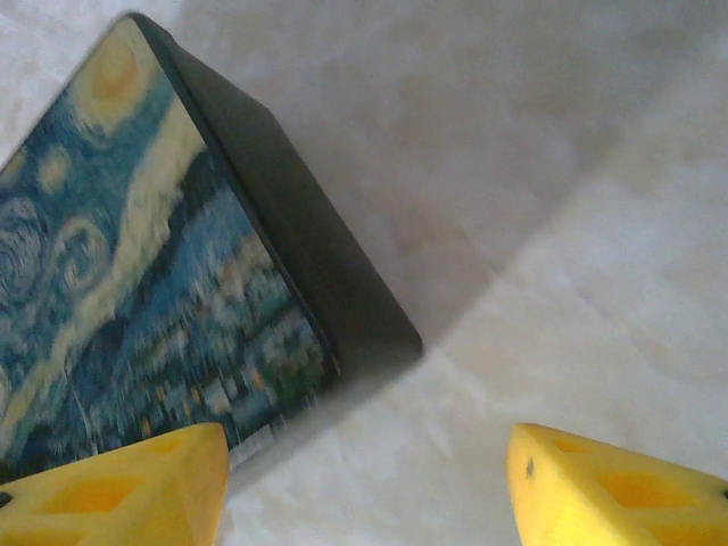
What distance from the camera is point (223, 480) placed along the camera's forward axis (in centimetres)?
9.3

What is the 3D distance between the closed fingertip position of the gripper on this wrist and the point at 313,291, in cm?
5.4

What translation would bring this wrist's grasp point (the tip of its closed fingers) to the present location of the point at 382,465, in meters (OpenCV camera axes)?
(0.008, 0.051, 0.111)

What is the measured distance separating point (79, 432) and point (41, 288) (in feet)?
0.207

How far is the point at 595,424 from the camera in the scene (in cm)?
17.1

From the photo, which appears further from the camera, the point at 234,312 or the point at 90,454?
the point at 90,454

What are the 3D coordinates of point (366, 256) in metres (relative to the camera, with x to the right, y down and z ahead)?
(0.001, -0.010, 0.218)

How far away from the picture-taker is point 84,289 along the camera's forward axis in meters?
0.172

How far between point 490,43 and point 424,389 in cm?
15.9

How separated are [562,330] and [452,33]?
146 millimetres

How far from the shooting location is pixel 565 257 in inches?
7.12

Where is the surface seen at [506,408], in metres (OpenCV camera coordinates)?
(0.059, 0.054, 0.185)

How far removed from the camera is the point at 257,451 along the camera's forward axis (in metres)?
0.133

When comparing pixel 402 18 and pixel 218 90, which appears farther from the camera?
pixel 402 18

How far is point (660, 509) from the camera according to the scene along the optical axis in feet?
0.199

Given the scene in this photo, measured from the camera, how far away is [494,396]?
187mm

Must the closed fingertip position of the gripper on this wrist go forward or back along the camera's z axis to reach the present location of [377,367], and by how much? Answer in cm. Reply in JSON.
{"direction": "forward", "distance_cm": 6.1}

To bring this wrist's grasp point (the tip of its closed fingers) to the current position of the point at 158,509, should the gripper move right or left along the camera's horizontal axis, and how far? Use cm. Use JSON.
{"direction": "left", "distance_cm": 3.0}

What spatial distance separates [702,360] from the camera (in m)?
0.159

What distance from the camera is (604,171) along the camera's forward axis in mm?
178

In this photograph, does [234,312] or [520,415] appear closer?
[234,312]

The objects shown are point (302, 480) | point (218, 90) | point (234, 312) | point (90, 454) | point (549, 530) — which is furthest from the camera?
point (302, 480)

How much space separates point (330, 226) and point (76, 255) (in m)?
0.103

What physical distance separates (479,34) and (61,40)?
0.333 m

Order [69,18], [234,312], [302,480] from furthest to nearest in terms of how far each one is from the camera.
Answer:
1. [69,18]
2. [302,480]
3. [234,312]

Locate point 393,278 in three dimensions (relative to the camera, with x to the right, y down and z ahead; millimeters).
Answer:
(14, 0, 212)

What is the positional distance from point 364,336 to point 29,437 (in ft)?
0.483
